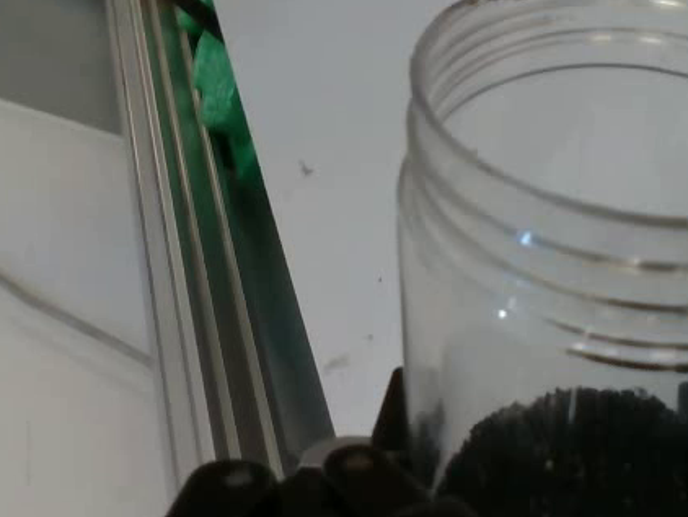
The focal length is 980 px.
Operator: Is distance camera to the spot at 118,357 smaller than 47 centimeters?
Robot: No
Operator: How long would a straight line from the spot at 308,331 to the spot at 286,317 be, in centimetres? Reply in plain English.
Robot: Roughly 31.9 centimeters.
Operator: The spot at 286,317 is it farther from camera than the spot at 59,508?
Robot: Yes
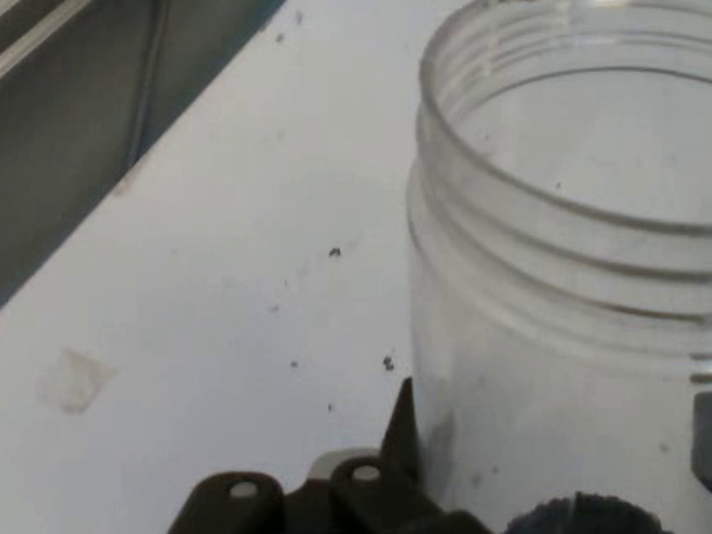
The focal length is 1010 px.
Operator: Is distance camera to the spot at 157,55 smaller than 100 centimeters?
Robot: Yes
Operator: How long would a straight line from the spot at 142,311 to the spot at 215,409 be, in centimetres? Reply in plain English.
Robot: Roughly 4.6 centimeters.
